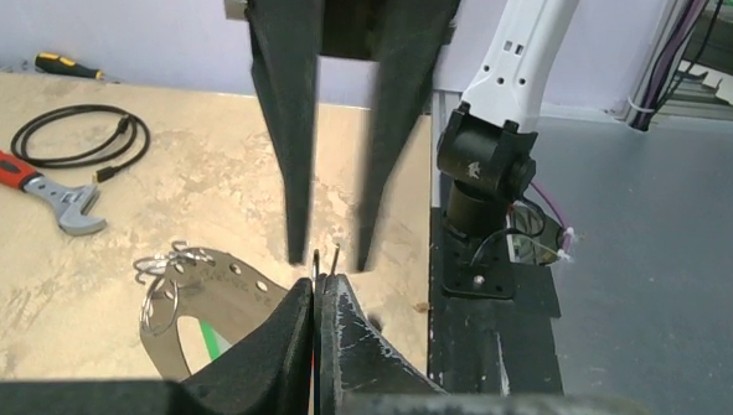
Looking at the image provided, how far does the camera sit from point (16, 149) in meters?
0.65

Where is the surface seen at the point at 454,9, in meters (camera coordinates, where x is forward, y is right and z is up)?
(0.133, 0.022, 0.050)

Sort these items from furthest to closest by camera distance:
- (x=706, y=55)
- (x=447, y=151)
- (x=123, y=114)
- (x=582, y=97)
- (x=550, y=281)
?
(x=706, y=55) → (x=582, y=97) → (x=123, y=114) → (x=550, y=281) → (x=447, y=151)

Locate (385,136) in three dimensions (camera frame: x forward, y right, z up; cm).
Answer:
(13.5, 0.5, 1.8)

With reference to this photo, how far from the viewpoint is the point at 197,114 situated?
737 millimetres

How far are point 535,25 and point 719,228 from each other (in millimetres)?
361

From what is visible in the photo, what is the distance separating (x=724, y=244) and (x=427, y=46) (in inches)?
23.96

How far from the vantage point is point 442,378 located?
1.495ft

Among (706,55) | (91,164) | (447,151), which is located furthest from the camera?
(706,55)

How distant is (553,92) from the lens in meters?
0.78

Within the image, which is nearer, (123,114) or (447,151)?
(447,151)

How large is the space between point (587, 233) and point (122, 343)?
1.597 ft

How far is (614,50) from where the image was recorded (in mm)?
733

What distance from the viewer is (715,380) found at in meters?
0.47

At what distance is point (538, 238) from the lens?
22.71 inches

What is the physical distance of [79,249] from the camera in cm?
53.8

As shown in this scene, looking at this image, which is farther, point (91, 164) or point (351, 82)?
point (351, 82)

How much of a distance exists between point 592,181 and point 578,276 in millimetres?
173

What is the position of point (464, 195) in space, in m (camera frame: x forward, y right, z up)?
(0.527, 0.096, 0.012)

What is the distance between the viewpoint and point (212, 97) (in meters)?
0.77

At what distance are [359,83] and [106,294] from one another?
0.47 meters

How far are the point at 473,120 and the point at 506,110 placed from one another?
0.03 m

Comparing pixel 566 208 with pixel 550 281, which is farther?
pixel 566 208
